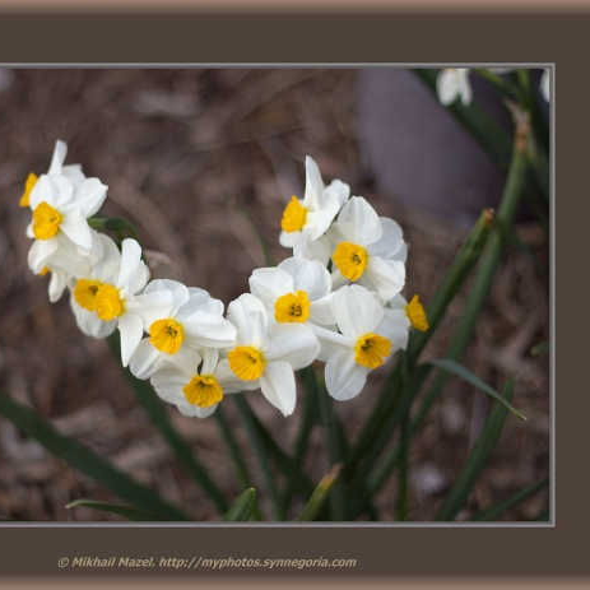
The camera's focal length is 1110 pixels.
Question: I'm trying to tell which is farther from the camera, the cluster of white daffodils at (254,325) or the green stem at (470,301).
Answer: The green stem, it's more distant.

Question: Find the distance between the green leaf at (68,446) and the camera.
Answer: Depth: 49.1 centimeters.

